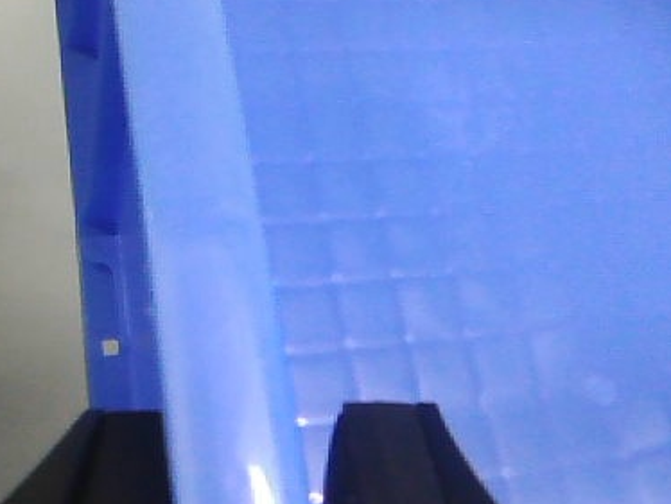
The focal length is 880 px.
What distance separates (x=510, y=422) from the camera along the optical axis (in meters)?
0.292

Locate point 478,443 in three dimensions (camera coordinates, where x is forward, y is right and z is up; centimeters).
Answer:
(28.6, 4.3, -5.9)

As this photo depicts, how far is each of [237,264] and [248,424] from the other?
1.01 inches

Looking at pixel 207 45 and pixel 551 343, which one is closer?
pixel 207 45

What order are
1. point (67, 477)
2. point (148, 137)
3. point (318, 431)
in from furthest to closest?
point (318, 431) → point (148, 137) → point (67, 477)

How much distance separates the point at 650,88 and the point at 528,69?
50mm

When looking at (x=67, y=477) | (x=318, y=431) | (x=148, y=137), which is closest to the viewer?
(x=67, y=477)

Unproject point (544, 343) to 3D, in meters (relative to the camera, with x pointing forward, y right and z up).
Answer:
(0.303, 0.068, -0.030)

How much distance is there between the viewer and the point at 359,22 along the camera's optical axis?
0.328 m

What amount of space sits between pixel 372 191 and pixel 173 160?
17.3cm

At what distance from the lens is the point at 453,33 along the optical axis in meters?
0.336

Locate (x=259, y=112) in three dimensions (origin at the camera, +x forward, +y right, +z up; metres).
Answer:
(0.304, -0.026, 0.048)

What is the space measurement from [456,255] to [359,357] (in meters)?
0.051

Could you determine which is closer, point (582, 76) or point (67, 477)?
point (67, 477)

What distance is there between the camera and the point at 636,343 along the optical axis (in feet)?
1.024

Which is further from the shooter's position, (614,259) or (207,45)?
(614,259)

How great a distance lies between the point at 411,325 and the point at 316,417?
0.045 metres

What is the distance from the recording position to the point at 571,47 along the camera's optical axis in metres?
0.349

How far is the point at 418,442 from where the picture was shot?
0.333ft

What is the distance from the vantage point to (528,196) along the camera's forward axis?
32.1cm

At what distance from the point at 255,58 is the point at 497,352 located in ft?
0.426

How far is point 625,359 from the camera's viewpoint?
309mm

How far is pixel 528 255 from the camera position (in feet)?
1.026
